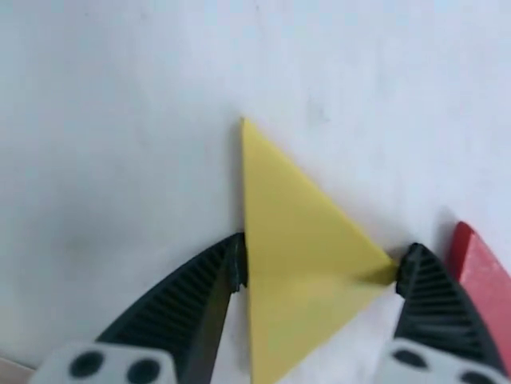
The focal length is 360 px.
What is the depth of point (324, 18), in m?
0.099
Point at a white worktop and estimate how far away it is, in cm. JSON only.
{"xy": [120, 120], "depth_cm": 11.3}
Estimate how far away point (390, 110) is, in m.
0.105
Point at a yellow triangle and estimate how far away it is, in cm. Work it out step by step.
Location: (287, 216)
Edges: (247, 251), (378, 246)
Span in pixels = √((378 − 247)² + (251 − 246)²) = 131 px
True span ≈ 4.1 cm
Distance from the camera = focal length × true span / span in pixels = 360 × 4.1 / 131 = 11.3 cm
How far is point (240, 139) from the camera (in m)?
0.111
